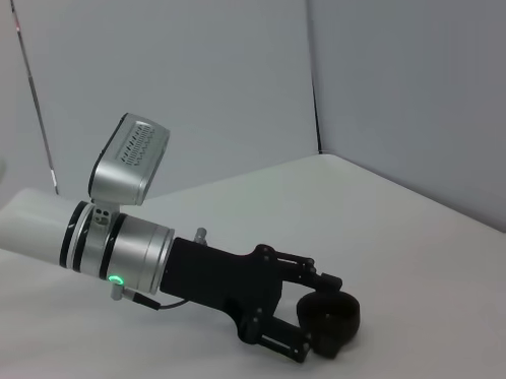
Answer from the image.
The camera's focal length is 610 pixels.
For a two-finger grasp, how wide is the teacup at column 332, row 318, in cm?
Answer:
4.6
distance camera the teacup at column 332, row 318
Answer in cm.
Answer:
49.4
